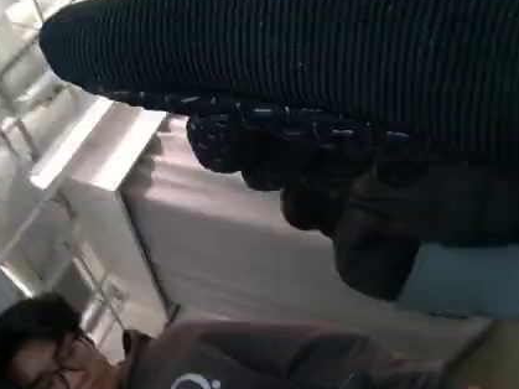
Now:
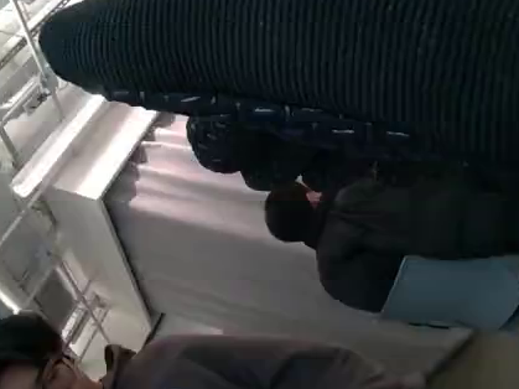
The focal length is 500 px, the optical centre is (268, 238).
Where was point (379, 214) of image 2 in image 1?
[397, 202]
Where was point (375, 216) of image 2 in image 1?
[393, 203]
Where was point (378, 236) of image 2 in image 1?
[395, 223]
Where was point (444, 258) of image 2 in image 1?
[462, 246]
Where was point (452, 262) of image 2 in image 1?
[471, 249]
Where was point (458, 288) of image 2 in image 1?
[478, 276]
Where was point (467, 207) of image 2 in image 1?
[487, 194]
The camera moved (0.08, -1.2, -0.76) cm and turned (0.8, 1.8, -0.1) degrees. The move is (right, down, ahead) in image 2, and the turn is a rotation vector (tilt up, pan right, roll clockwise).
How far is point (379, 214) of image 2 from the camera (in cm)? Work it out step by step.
In image 1: (397, 202)
Lens distortion: small
Corrected for the turn = (397, 202) rotated by (-0.8, -1.8, 0.1) degrees = (380, 209)
Shift in y = 209 − 214 = -5 px, too small to triangulate
Depth ≈ 133.8 cm
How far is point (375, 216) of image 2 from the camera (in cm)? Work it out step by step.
In image 1: (393, 203)
Lens distortion: small
Corrected for the turn = (393, 203) rotated by (-0.8, -1.8, 0.1) degrees = (376, 210)
Shift in y = 210 − 216 = -6 px, too small to triangulate
Depth ≈ 134.5 cm
